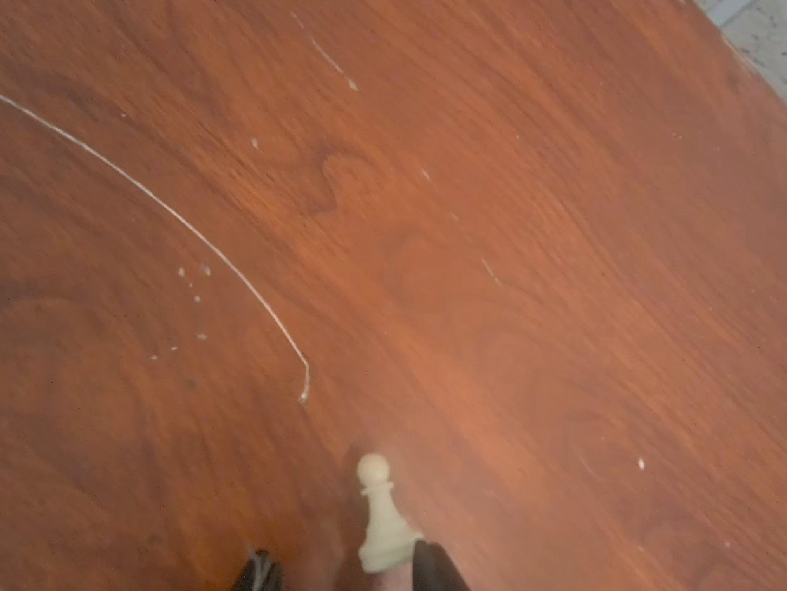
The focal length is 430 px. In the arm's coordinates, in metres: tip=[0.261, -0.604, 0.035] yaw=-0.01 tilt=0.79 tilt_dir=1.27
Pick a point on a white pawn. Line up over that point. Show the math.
White pawn: at (380, 515)
Where the gripper would land: (341, 545)
Error right in the picture: about 0.009 m
Error up in the picture: about 0.007 m
Picture right, in the arm's axes = (cos(yaw), sin(yaw)) = (cos(-0.01), sin(-0.01)) = (1.000, -0.010)
Picture up, in the arm's axes = (-sin(yaw), cos(yaw)) = (0.010, 1.000)
Move = error right * picture right + error up * picture up = 0.009 * (1.000, -0.010) + 0.007 * (0.010, 1.000) = (0.009, 0.007) m
New position = tip + move = (0.261, -0.604) + (0.009, 0.007) = (0.270, -0.597) m
Distance to move = sqrt(0.009^2 + 0.007^2) = 0.011 m
Lined up already (within 0.02 m)? 0.011 < 0.02, so yes
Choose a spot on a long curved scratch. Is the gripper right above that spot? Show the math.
Long curved scratch: at (146, 191)
Where the gripper would land: (341, 545)
Error right in the picture: about -0.053 m
Error up in the picture: about 0.081 m
Picture right, in the arm's axes = (cos(yaw), sin(yaw)) = (cos(-0.01), sin(-0.01)) = (1.000, -0.010)
Picture up, in the arm's axes = (-sin(yaw), cos(yaw)) = (0.010, 1.000)
Move = error right * picture right + error up * picture up = -0.053 * (1.000, -0.010) + 0.081 * (0.010, 1.000) = (-0.052, 0.082) m
New position = tip + move = (0.261, -0.604) + (-0.052, 0.082) = (0.209, -0.522) m
Distance to move = sqrt((-0.052)^2 + 0.082^2) = 0.097 m
Lined up (within 0.02 m)? 0.097 >= 0.02, so no
